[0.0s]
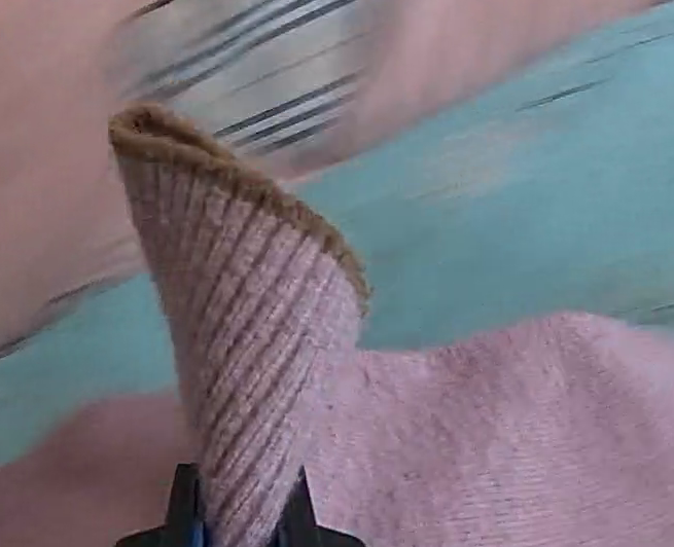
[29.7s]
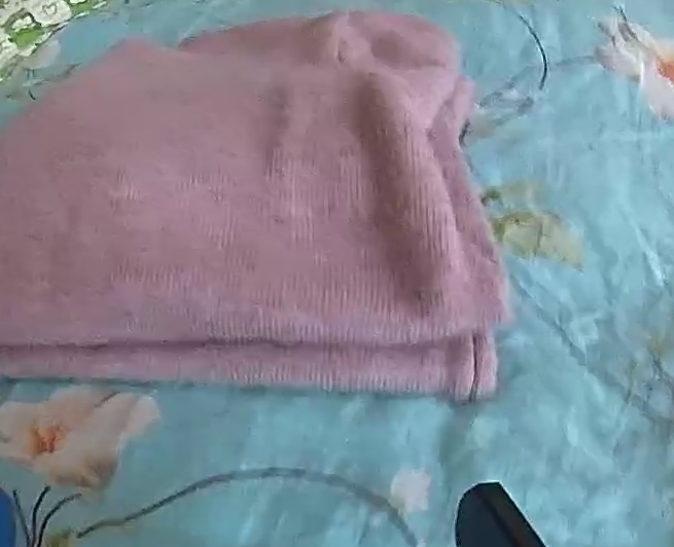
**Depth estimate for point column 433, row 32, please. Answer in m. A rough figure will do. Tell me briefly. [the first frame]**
Depth: 0.43 m.

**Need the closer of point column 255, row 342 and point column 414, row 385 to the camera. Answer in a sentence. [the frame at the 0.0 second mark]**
Pretty sure it's point column 255, row 342.

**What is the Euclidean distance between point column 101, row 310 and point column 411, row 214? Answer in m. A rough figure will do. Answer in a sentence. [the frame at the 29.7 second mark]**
The distance is about 0.10 m.

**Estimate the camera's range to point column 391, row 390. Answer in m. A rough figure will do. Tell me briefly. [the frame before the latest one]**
Approximately 0.22 m.

